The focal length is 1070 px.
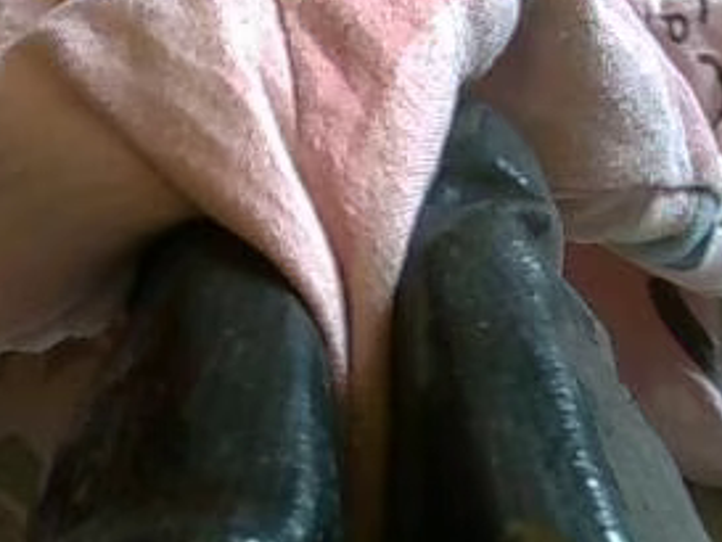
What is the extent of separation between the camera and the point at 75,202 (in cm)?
7.4

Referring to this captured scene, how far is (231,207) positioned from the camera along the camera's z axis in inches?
2.58

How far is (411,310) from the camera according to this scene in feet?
0.213

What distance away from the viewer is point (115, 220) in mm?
73

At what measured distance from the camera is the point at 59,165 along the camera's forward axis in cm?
7.3

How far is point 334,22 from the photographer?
0.079m

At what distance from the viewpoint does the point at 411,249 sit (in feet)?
0.226

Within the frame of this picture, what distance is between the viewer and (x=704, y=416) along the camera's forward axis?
1.289 feet
